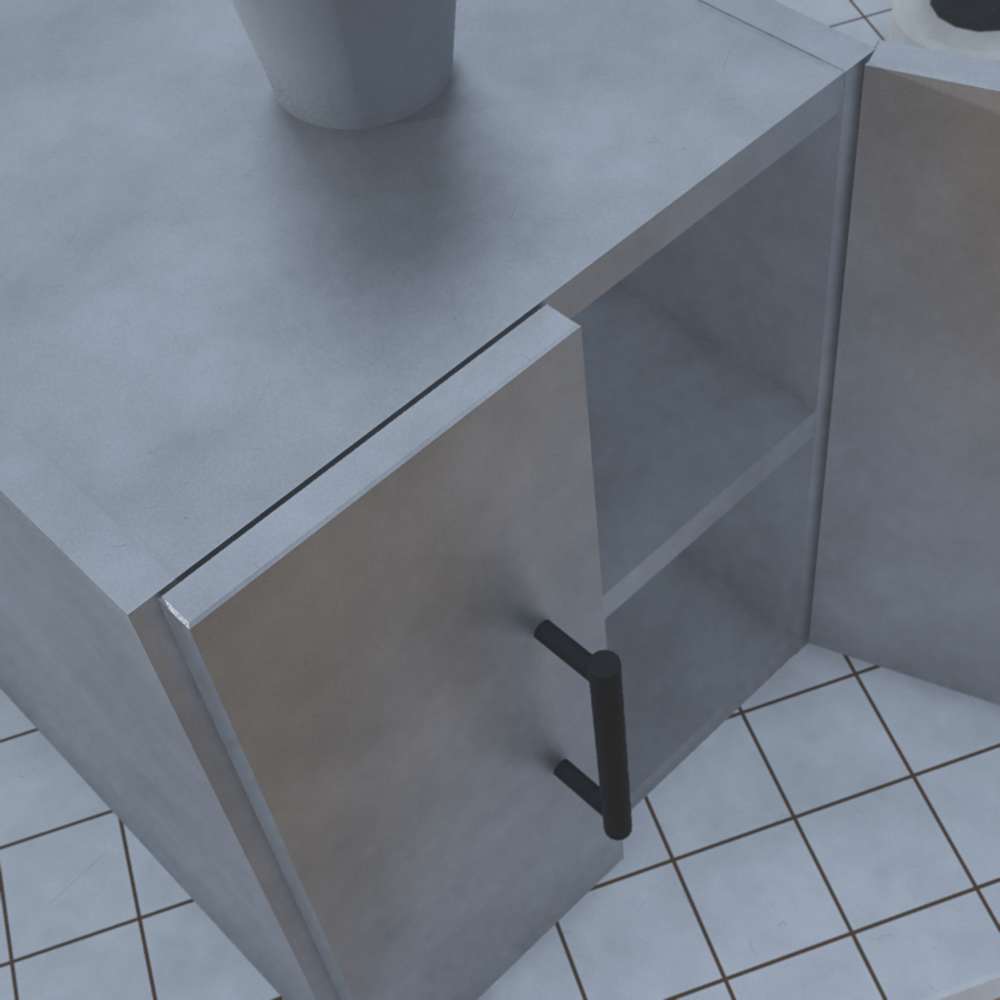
The z-distance from the camera to the spot at pixel (614, 618) is 79.1 cm.
A string stretched from the spot at pixel (599, 878) to the spot at pixel (614, 618) would measure 13.4 cm.
The depth offset of the spot at pixel (832, 458) relative to the spot at pixel (148, 429) is 22.5 cm.
Between the spot at pixel (823, 578) and the spot at pixel (268, 406), the more distant from the lens is the spot at pixel (823, 578).
The distance from the camera to the spot at pixel (599, 878) is 71.7 cm.
Between the spot at pixel (832, 458) and the spot at pixel (148, 429), the distance is 32.8 cm.
